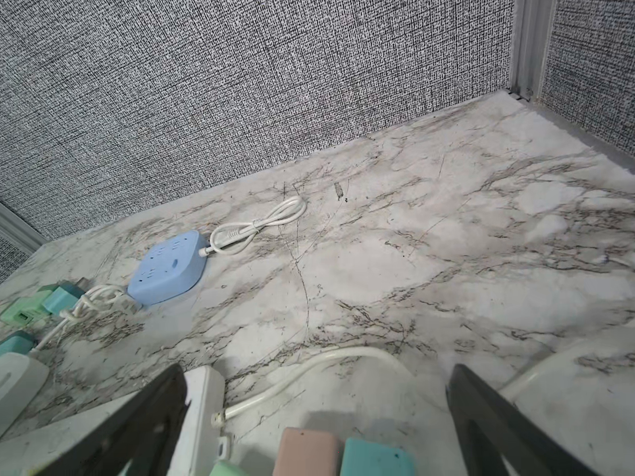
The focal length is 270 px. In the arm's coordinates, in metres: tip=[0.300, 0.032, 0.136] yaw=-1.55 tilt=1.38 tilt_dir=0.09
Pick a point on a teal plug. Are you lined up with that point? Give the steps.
Teal plug: pixel (378, 457)
Where the gripper would land, going straight down: (382, 465)
Offset right in the image ≈ -0.002 m
Offset up in the image ≈ 0.003 m
Image right, in the arm's axes = (cos(yaw), sin(yaw)) = (cos(-1.55), sin(-1.55)) = (0.021, -1.000)
Image up, in the arm's axes = (-sin(yaw), cos(yaw)) = (1.000, 0.021)
Move = offset right × image right + offset up × image up = -0.002 × (0.021, -1.000) + 0.003 × (1.000, 0.021) = (0.003, 0.002) m
Goal = tip + move = (0.300, 0.032) + (0.003, 0.002) = (0.303, 0.034) m
Distance to move = √(0.003² + 0.002²) = 0.004 m
Lined up (within 0.02 m)? 0.004 < 0.02, so yes
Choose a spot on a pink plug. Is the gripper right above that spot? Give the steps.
Pink plug: pixel (308, 451)
Where the gripper would land, going straight down: (382, 465)
Offset right in the image ≈ -0.047 m
Offset up in the image ≈ 0.009 m
Image right, in the arm's axes = (cos(yaw), sin(yaw)) = (cos(-1.55), sin(-1.55)) = (0.021, -1.000)
Image up, in the arm's axes = (-sin(yaw), cos(yaw)) = (1.000, 0.021)
Move = offset right × image right + offset up × image up = -0.047 × (0.021, -1.000) + 0.009 × (1.000, 0.021) = (0.008, 0.047) m
Goal = tip + move = (0.300, 0.032) + (0.008, 0.047) = (0.308, 0.079) m
Distance to move = √(0.008² + 0.047²) = 0.048 m
Lined up (within 0.02 m)? 0.048 ≥ 0.02, so no
